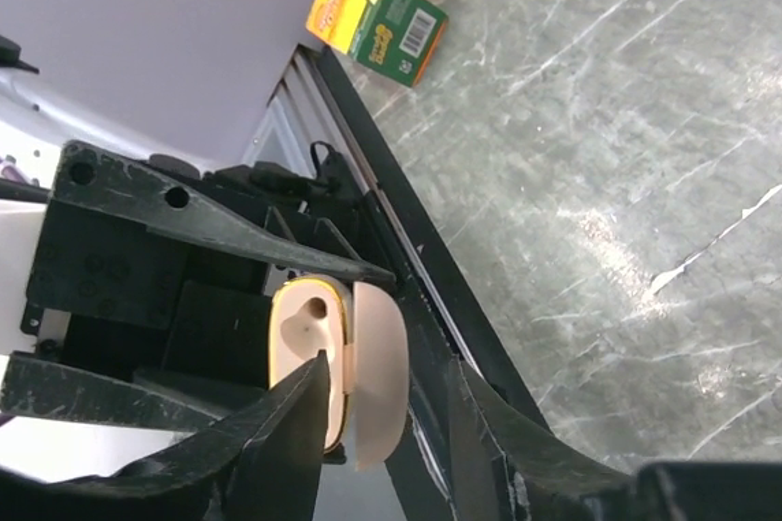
What's the depth of the beige charging case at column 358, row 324 in this frame?
A. 0.139 m
B. 0.446 m
C. 0.249 m
D. 0.078 m
-> A. 0.139 m
hand lined up w/ the beige charging case to within 0.007 m?
A. No
B. Yes
-> A. No
